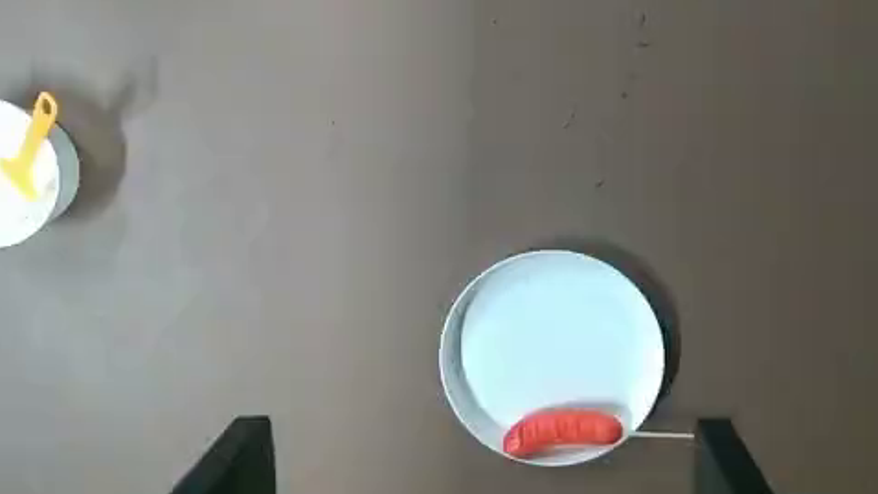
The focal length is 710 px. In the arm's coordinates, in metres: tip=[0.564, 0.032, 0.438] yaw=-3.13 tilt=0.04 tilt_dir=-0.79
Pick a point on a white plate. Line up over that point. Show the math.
White plate: at (551, 329)
Spot straight below the gripper: (534, 196)
Offset right in the image ≈ 0.013 m
Offset up in the image ≈ -0.111 m
Image right, in the arm's axes = (cos(yaw), sin(yaw)) = (cos(-3.13), sin(-3.13)) = (-1.000, -0.012)
Image up, in the arm's axes = (-sin(yaw), cos(yaw)) = (0.012, -1.000)
Move = offset right × image right + offset up × image up = 0.013 × (-1.000, -0.012) + (-0.111) × (0.012, -1.000) = (-0.014, 0.111) m
Goal = tip + move = (0.564, 0.032) + (-0.014, 0.111) = (0.550, 0.143) m
Distance to move = √((-0.014)² + 0.111²) = 0.112 m
Already lined up (within 0.02 m)? 0.112 ≥ 0.02, so no
